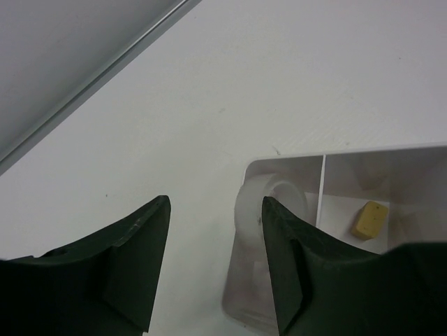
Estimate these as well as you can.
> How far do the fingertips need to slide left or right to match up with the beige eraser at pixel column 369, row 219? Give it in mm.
right: 104 mm
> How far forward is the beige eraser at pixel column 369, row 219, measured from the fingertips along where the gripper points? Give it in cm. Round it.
1 cm
